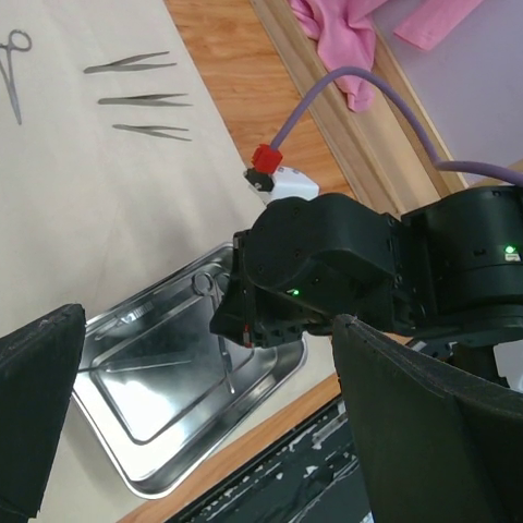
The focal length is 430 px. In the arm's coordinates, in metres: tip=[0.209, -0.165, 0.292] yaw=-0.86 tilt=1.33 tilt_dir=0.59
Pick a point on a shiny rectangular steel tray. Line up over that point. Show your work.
Shiny rectangular steel tray: pixel (163, 387)
Spot straight below the gripper: (67, 400)
Gap right in the image ≈ 0.091 m
Gap up in the image ≈ 0.020 m
Image right, in the arm's axes = (cos(yaw), sin(yaw)) = (cos(-0.86), sin(-0.86)) = (0.652, -0.758)
Image up, in the arm's axes = (-sin(yaw), cos(yaw)) = (0.758, 0.652)
Move = gap right × image right + gap up × image up = 0.091 × (0.652, -0.758) + 0.020 × (0.758, 0.652) = (0.074, -0.056) m
New position = tip + move = (0.209, -0.165) + (0.074, -0.056) = (0.283, -0.221) m
Distance to move = √(0.074² + (-0.056)²) = 0.093 m
Lined up before moving (within 0.02 m)? 0.093 ≥ 0.02, so no
